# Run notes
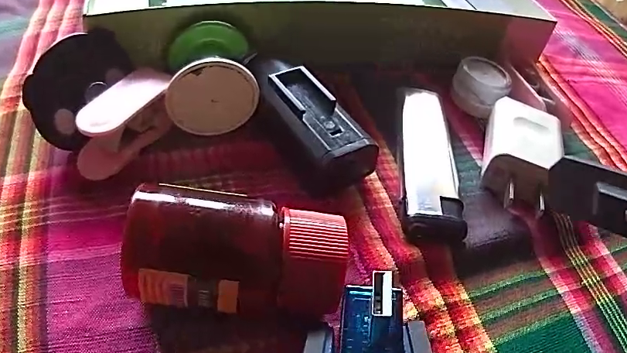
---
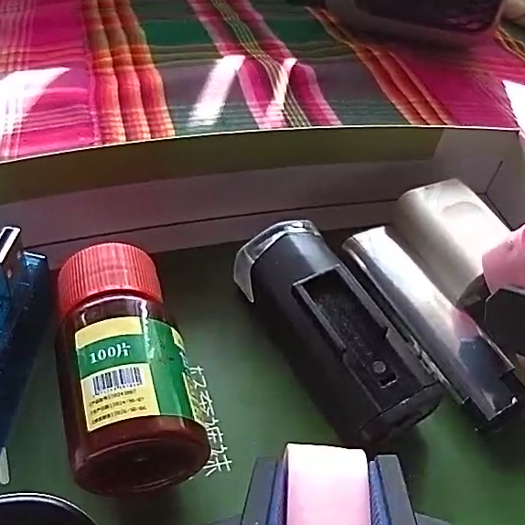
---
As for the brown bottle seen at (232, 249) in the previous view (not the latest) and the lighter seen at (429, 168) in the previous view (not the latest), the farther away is the lighter.
